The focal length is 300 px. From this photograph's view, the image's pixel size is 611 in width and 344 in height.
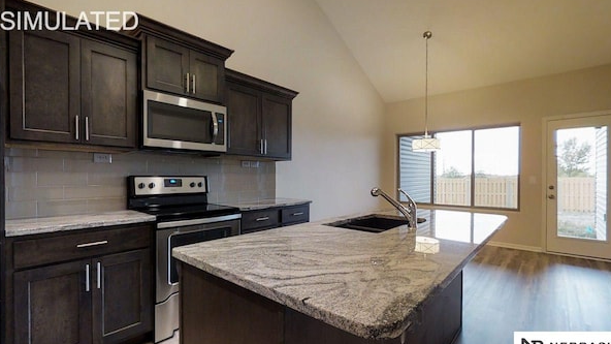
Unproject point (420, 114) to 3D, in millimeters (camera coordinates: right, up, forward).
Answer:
(2192, 1099, 5749)

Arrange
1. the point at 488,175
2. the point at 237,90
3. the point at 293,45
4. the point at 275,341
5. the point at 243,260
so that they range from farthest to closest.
1. the point at 488,175
2. the point at 293,45
3. the point at 237,90
4. the point at 243,260
5. the point at 275,341

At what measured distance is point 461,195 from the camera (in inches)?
213

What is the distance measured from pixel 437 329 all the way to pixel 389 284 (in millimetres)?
1332

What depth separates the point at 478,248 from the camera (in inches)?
51.6

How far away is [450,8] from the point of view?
386 cm

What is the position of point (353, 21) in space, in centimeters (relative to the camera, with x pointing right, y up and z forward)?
(71, 223, 449)

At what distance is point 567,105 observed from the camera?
4.43 meters

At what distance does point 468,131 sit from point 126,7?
17.2ft

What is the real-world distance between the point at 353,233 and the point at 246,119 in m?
1.92

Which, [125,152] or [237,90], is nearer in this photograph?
[125,152]

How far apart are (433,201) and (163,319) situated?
5.07m

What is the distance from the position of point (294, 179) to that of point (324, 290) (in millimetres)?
3219

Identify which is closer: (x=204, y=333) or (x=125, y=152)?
(x=204, y=333)

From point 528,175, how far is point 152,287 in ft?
17.5

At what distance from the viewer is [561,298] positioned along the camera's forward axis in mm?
2871

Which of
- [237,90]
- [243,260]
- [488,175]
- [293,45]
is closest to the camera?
[243,260]

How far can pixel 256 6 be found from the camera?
3567 mm

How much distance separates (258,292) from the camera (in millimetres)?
828

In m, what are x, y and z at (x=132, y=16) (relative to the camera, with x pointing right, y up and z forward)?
(-1.27, 1.15, 2.21)

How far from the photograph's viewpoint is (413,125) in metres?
5.82

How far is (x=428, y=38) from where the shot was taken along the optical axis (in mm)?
4382

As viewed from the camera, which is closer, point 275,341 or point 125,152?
point 275,341
